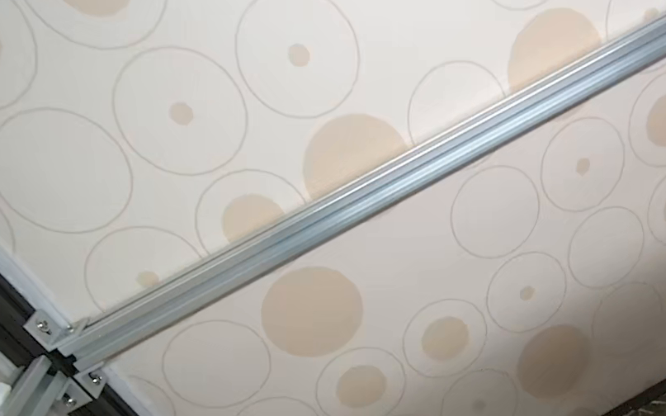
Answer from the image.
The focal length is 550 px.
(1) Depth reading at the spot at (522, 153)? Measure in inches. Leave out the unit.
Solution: 22.3
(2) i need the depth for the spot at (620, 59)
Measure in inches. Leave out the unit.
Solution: 20.2
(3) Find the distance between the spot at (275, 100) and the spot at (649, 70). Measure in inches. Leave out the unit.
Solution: 15.1
